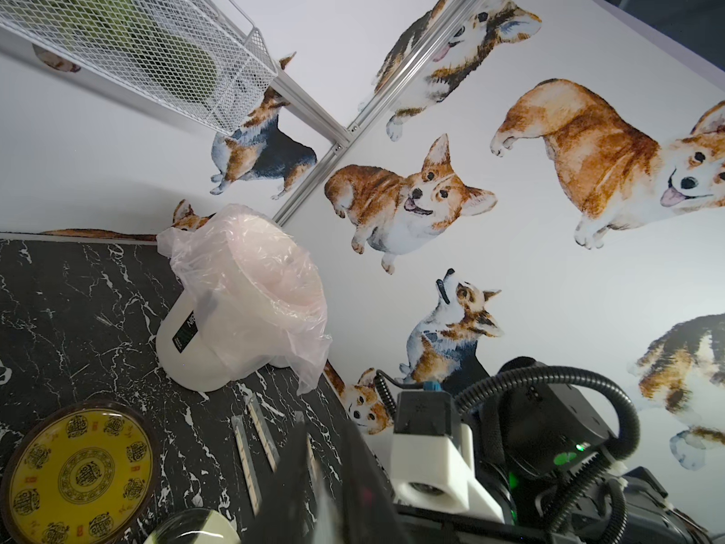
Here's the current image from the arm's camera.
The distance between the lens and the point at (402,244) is 79.5 cm.
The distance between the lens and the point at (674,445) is 61.8 cm.
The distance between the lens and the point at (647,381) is 63.1 cm.
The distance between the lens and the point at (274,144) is 68.4 cm.
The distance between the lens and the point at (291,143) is 71.7 cm.
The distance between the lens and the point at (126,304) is 47.8 cm.
